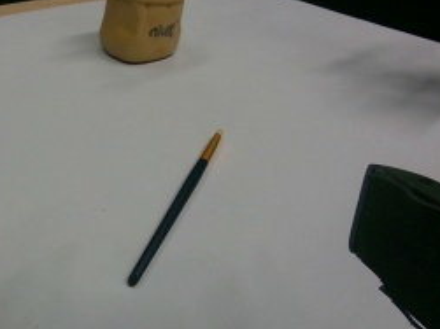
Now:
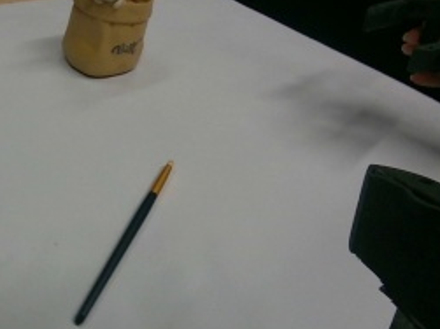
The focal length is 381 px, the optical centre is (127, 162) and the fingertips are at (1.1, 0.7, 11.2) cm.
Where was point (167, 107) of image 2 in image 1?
[210, 86]
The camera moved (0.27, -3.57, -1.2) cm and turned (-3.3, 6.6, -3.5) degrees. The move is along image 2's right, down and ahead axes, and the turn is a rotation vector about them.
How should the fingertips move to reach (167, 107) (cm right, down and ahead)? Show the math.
Match in image 1: (210, 86)
Lens distortion: small
With the camera's turn undone = (210, 86) rotated by (3.3, -6.6, 3.5) degrees = (171, 68)
Disparity in y = 68 - 107 = -39 px
Pixels from centre = 68 - 162 = -94 px
Depth = (focal length * move down - pixels from centre * move ahead) / disparity = (381 * (-3.57) - (-94) * (-1.2)) / (-39) = (-1360.17 - 112.8) / (-39) = -1472.97 / (-39) = 37.8 cm
Right of the camera = (x - centre x) * depth / focal length = (167 - 127) * 37.8 / 381 = 4.0 cm
Down from the camera = (y - centre y) * depth / focal length = (107 - 162) * 37.8 / 381 = -5.5 cm
From the fingertips = (right, down, depth) - fingertips = (4.0, -5.5, 37.8) - (1.1, 0.7, 11.2) = (2.9, -6.2, 26.6) cm
Between the fingers? no
